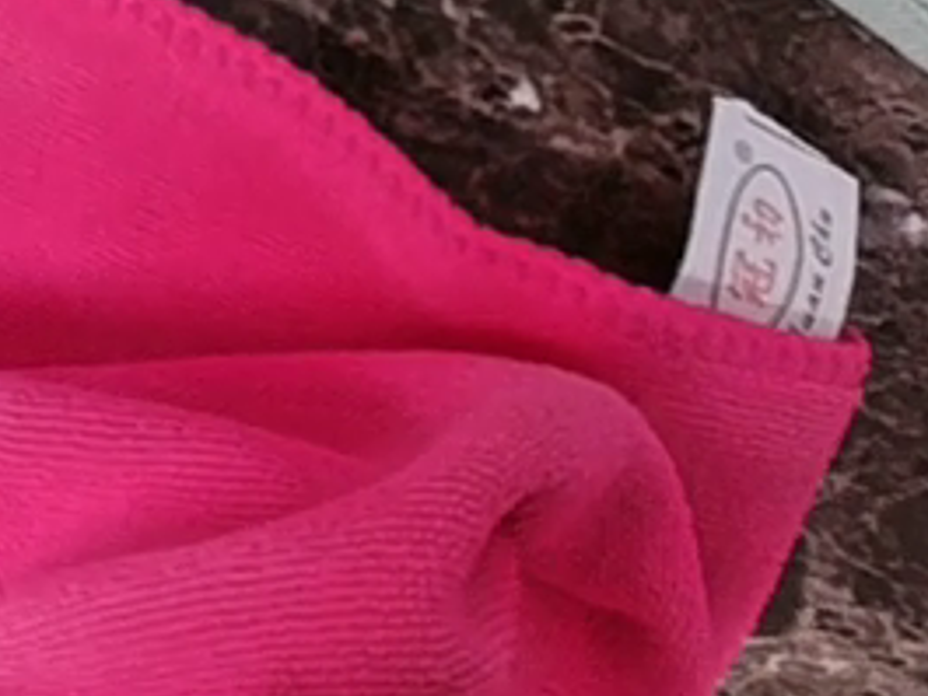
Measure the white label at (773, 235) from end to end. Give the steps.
Physical size ≈ 2.6 cm
Edges: (754, 324), (795, 136)
Size in pixels = √((795 - 754)² + (324 - 136)²) = 192 px
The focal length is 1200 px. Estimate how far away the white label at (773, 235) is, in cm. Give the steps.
Depth = focal length × physical size / size in pixels = 1200 × 2.6 / 192 = 16.2 cm
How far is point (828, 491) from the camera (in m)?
0.162
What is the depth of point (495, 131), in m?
0.156
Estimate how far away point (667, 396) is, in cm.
14.7
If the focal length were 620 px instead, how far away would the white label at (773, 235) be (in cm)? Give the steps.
Depth = focal length × physical size / size in pixels = 620 × 2.6 / 192 = 8.4 cm
